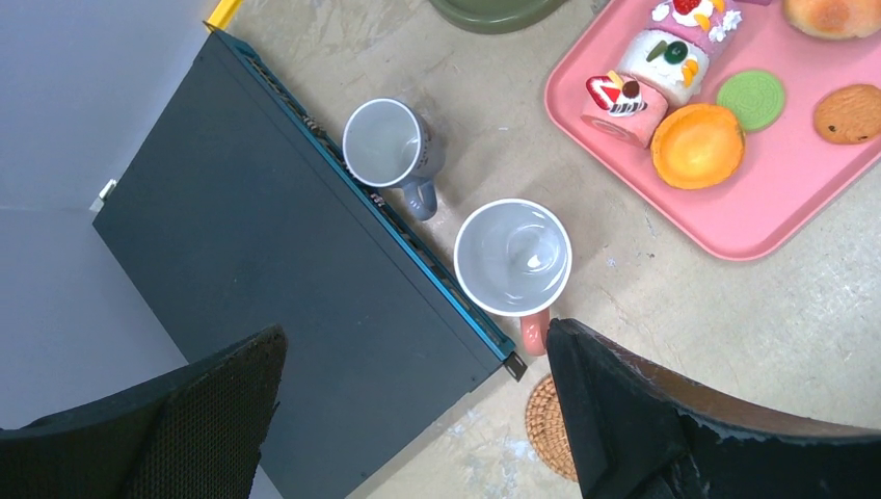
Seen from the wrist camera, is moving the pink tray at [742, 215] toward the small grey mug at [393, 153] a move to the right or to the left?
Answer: left
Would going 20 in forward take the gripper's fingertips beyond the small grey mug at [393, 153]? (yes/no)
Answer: Yes.
